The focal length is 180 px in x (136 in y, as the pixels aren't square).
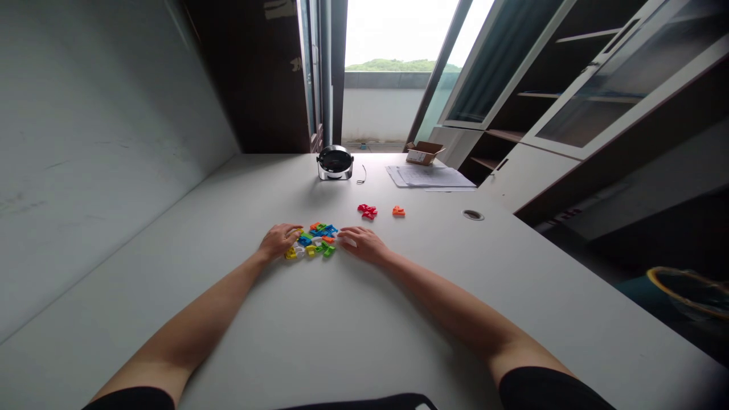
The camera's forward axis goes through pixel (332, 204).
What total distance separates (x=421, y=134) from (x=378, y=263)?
235.4cm

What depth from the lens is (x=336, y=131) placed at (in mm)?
1907

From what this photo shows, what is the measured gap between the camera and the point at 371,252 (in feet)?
1.389

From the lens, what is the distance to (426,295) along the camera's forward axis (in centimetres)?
33.2

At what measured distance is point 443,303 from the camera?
0.311 metres

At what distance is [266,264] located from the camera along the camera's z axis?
1.373 feet

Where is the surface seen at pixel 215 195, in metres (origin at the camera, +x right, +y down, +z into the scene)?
(-0.435, -0.042, 0.659)

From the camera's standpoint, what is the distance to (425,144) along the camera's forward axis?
0.895 metres

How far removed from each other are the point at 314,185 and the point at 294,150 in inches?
19.24

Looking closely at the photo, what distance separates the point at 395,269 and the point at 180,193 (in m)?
0.788

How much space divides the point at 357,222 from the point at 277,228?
0.245 metres

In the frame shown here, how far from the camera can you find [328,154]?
0.731 m

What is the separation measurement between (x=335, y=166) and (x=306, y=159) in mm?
406

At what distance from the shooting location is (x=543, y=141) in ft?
4.068

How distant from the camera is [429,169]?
2.950 ft

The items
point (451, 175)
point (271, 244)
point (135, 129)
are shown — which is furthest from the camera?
point (451, 175)

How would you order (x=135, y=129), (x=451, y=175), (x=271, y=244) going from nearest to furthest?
(x=271, y=244), (x=135, y=129), (x=451, y=175)

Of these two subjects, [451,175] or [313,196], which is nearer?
[313,196]

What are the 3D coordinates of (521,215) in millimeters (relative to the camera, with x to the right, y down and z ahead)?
(1438, 113, 1350)

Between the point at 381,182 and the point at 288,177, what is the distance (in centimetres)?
42.4

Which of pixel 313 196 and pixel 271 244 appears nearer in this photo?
pixel 271 244

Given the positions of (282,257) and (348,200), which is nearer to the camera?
(282,257)

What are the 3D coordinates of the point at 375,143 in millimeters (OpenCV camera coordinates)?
(712, -1355, 2991)
